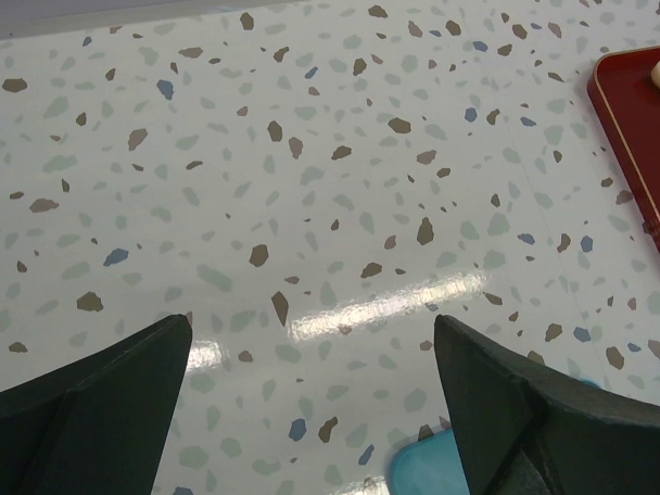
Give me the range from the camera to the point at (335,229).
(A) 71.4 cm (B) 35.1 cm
B
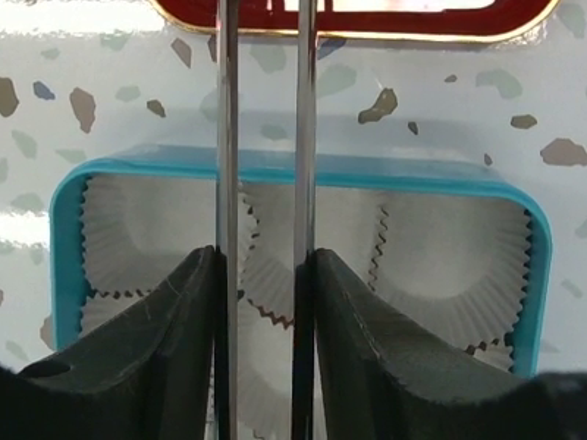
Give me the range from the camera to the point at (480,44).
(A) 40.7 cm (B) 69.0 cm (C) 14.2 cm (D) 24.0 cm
D
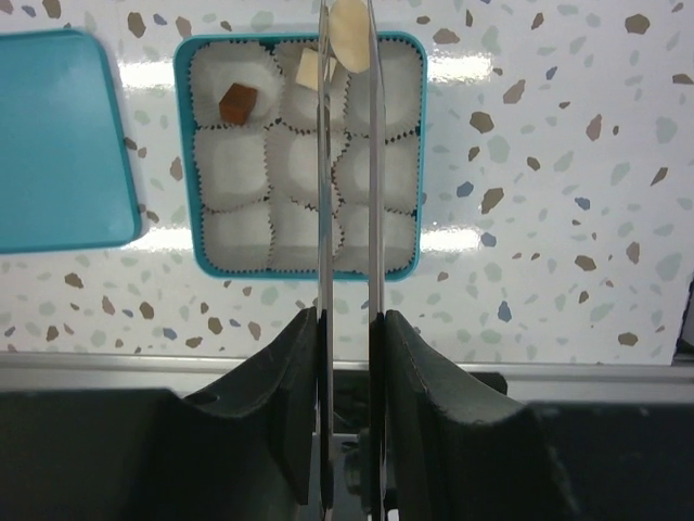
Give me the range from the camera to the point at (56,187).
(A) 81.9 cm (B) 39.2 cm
B
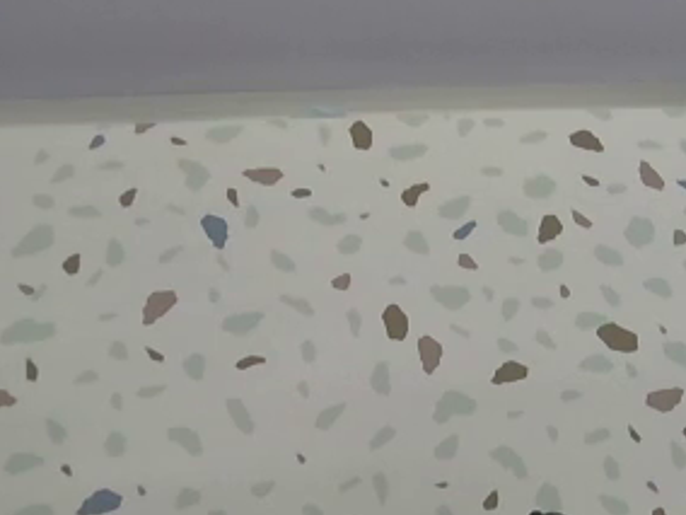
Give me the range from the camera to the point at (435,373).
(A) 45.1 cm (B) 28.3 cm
A
